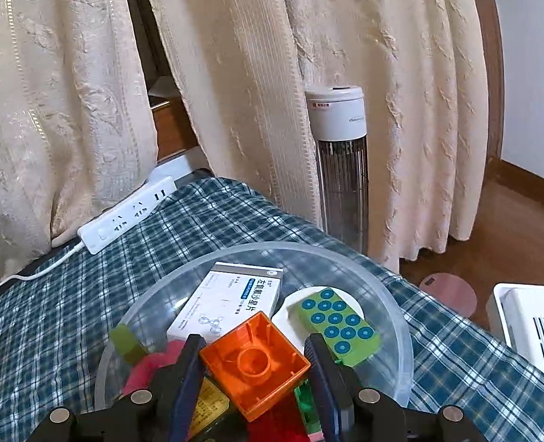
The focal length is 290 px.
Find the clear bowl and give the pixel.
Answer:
(396, 335)

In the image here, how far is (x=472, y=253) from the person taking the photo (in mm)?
1181

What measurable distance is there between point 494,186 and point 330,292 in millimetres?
2197

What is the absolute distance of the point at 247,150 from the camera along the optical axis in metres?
0.562

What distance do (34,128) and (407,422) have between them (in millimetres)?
556

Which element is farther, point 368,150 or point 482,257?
point 482,257

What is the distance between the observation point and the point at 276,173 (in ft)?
1.802

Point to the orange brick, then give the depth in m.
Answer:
(256, 365), 0.098 m

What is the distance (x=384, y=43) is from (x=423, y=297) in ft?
2.074

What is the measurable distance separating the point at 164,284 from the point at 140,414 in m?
0.196

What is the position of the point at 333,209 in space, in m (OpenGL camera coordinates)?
(0.138, 0.027, -0.644)

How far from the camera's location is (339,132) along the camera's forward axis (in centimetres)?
52.2

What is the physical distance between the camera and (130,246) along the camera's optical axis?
0.381 metres

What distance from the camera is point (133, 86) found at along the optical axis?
1.202 feet

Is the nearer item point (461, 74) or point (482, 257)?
point (461, 74)

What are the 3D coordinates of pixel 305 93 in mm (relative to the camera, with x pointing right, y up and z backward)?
(63, 239, -503)

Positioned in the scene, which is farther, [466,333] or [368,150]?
[368,150]

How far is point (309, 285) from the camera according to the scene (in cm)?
25.1

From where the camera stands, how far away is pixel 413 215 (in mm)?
1029
